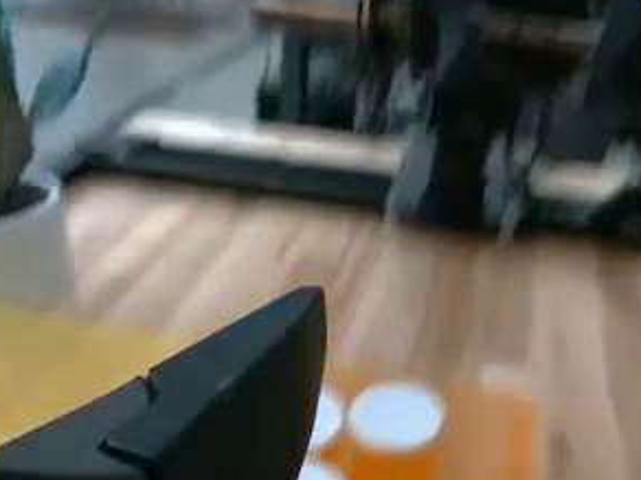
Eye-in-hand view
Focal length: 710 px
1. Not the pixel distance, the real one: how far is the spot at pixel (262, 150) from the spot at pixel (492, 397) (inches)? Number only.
20.0
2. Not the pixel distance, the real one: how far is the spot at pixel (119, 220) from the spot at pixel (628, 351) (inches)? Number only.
18.3
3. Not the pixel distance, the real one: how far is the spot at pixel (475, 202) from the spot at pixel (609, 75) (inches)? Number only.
14.1
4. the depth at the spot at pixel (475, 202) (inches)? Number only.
26.9
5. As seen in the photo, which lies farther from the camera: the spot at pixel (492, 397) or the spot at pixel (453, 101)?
spot at pixel (453, 101)
